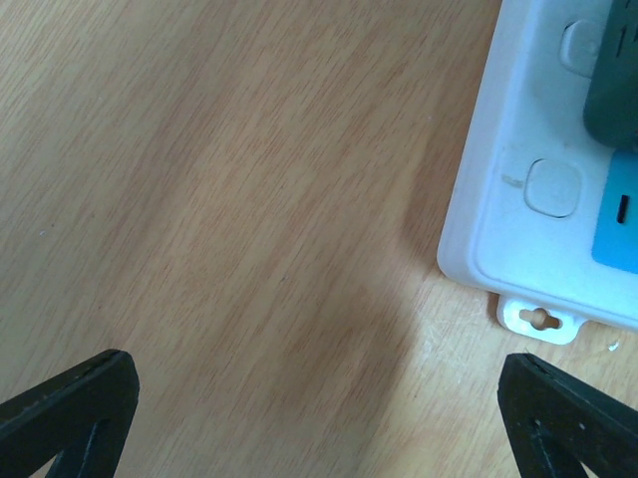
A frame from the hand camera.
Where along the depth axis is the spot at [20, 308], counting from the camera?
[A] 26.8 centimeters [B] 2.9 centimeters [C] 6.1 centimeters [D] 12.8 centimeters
[D] 12.8 centimeters
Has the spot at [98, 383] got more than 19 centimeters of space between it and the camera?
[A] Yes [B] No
[B] No
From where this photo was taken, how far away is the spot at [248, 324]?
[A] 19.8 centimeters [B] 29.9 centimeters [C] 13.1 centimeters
[C] 13.1 centimeters
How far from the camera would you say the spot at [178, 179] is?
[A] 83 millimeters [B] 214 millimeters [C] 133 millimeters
[C] 133 millimeters
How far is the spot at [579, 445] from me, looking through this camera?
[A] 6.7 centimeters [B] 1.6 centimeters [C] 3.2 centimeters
[A] 6.7 centimeters
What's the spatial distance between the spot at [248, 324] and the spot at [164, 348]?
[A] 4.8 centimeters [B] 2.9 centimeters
[B] 2.9 centimeters
